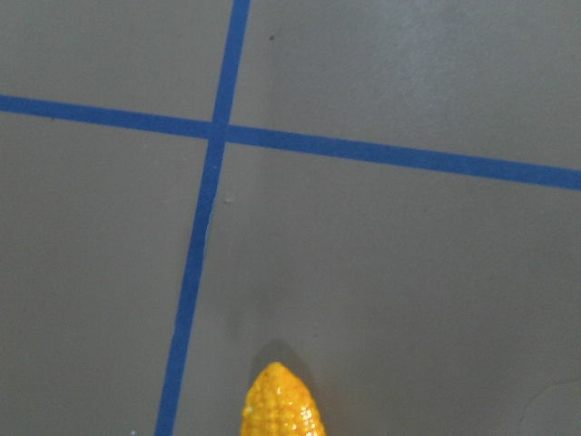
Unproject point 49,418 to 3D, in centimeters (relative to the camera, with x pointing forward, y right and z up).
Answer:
(23.7, -13.7, -11.5)

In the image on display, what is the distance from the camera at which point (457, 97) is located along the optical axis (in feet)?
0.71

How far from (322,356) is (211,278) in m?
0.07

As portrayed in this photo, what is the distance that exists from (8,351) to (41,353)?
2.1 centimetres

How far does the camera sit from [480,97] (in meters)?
0.22

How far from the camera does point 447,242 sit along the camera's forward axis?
214 mm

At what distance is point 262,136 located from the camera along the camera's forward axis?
230mm

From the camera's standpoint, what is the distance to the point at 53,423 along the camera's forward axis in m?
0.24

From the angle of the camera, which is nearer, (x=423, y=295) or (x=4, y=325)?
(x=423, y=295)

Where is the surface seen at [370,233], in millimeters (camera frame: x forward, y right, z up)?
(219, 42, -9)

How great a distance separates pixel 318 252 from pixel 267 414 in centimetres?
8.2

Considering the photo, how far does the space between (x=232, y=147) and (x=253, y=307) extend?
88 millimetres

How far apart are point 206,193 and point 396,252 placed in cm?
10.8

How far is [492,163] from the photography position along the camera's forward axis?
0.21 m

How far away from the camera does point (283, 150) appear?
0.23 metres

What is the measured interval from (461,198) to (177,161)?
15.4cm

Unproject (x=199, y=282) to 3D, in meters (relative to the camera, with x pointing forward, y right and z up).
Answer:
(0.231, -0.050, -0.037)

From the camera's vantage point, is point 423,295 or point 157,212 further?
point 157,212

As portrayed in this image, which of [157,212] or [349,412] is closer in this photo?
[349,412]

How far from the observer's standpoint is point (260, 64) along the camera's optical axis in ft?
0.76

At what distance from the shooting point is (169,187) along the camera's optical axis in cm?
23.6
